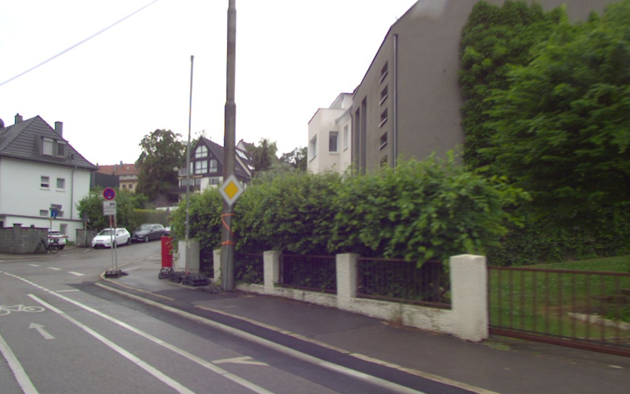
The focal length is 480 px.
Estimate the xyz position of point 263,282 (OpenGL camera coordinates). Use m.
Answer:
(-1.25, -1.97, -11.42)

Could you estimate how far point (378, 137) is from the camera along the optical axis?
62.3ft

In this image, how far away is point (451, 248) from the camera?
774cm

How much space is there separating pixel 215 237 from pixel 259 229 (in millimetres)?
2278

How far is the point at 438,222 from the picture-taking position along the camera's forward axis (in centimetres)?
763

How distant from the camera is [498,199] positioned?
8.14m

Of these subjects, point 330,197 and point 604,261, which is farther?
point 604,261

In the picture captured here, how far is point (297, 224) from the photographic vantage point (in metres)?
9.98

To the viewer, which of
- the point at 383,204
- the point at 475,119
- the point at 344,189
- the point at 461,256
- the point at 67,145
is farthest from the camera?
the point at 67,145

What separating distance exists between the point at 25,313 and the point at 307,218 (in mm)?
5823

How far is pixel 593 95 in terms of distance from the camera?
29.3ft

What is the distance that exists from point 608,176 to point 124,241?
35.0 meters

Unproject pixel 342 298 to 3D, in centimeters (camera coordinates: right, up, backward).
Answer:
(50, -184, -909)

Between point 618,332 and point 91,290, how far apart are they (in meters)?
11.7

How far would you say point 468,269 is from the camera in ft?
23.7

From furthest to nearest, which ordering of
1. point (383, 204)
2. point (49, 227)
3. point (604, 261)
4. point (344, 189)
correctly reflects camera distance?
point (49, 227), point (604, 261), point (344, 189), point (383, 204)

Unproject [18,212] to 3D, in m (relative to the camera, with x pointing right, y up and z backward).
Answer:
(-24.54, -1.19, -37.40)

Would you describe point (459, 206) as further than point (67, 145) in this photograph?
No

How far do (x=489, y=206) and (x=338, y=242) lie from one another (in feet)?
9.07

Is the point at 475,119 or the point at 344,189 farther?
the point at 475,119

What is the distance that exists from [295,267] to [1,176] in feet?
117

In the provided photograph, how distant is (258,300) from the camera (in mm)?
10529

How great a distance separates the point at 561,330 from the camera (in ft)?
27.8
